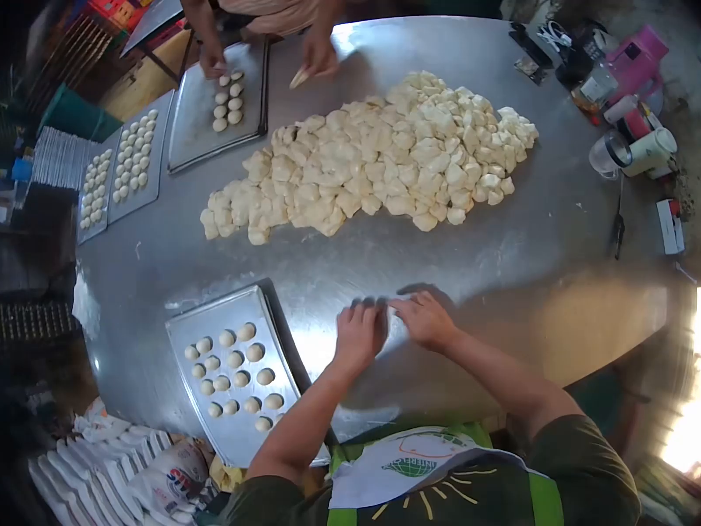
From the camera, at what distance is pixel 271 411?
1.764 feet

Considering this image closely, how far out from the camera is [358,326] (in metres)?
0.509

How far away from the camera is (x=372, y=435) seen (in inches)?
21.16

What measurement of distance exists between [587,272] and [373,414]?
63.0 centimetres

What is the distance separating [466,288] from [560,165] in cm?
44.3

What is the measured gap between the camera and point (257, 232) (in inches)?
22.70

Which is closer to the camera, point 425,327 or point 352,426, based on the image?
point 425,327

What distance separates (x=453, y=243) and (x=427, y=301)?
143 mm

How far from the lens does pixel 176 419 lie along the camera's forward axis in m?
0.610

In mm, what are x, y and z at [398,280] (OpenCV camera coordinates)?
(100, 36, 559)

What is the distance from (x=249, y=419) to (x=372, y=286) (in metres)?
0.445

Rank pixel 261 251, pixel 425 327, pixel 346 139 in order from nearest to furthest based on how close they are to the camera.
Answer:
pixel 425 327
pixel 346 139
pixel 261 251

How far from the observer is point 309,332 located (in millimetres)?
569

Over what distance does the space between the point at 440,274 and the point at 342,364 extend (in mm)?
274

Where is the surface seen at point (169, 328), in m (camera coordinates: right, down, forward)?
(-0.483, 0.171, 0.583)

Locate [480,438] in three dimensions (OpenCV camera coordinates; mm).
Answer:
(279, 386, 448)

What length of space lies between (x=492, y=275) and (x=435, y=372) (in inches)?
9.61

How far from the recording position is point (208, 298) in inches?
23.83

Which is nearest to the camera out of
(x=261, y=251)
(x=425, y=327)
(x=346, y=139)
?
(x=425, y=327)

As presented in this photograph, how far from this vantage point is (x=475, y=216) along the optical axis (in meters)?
0.536

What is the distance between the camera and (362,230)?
0.568 metres

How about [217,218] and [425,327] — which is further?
[217,218]

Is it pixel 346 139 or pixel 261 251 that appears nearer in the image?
pixel 346 139
